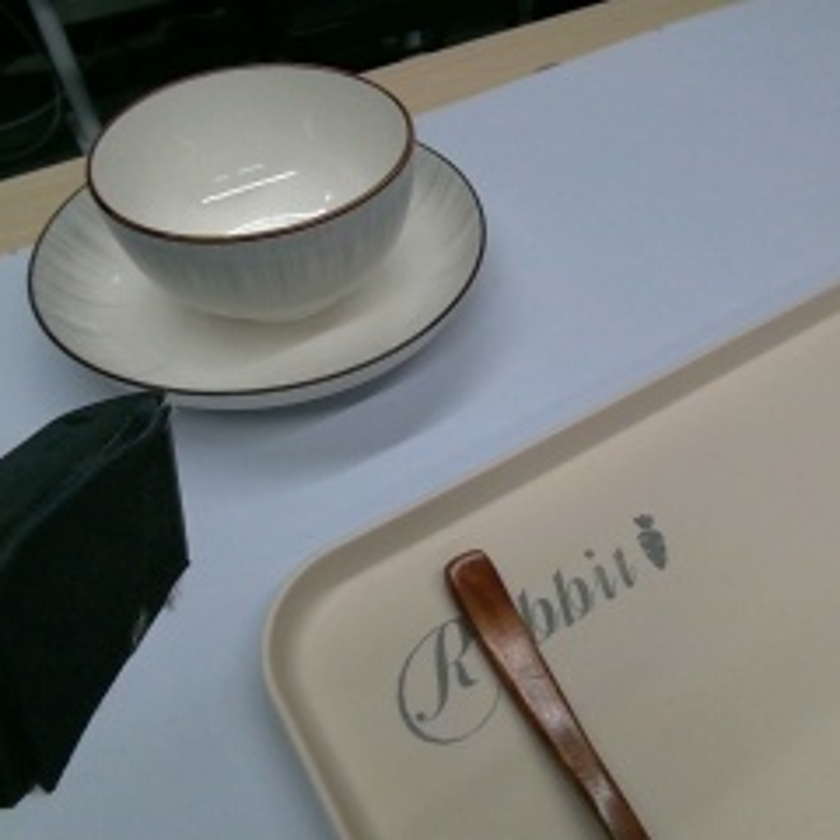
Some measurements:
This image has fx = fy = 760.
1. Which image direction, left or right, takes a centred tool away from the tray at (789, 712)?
left
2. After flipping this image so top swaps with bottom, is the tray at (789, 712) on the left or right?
right
